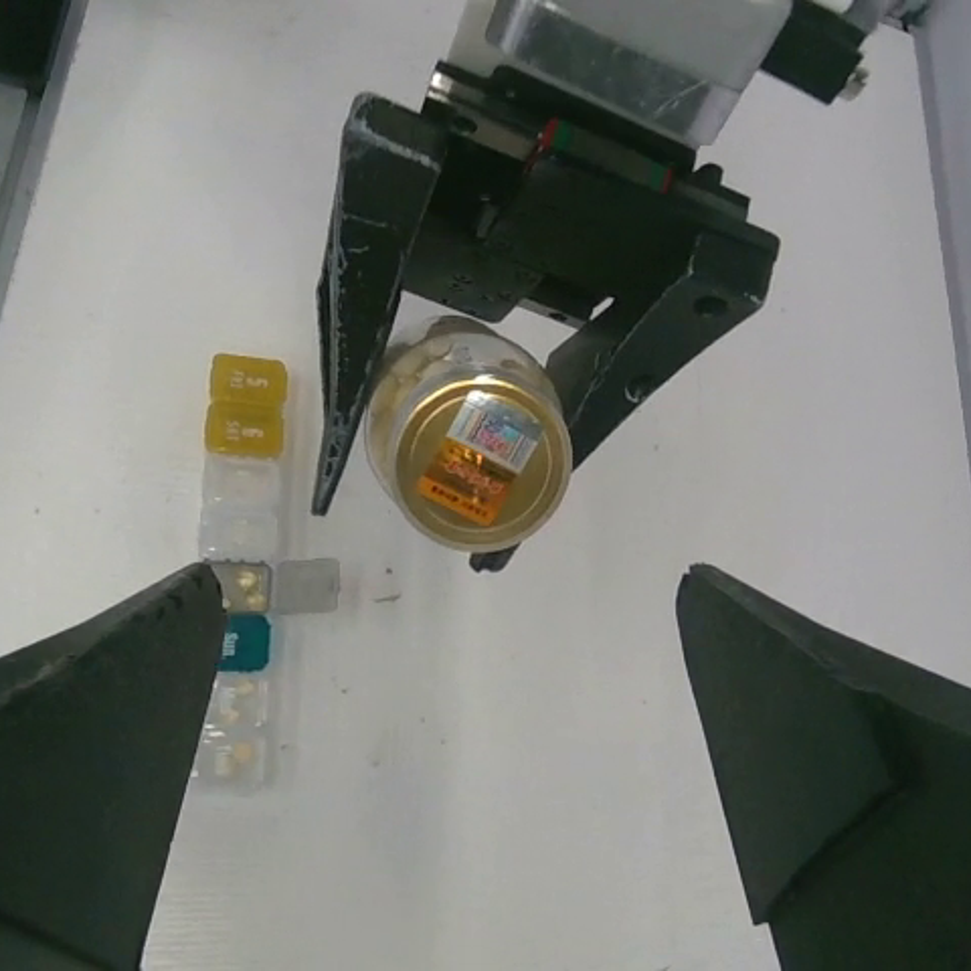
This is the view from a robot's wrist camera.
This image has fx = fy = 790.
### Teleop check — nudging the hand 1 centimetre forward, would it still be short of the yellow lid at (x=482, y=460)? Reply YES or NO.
YES

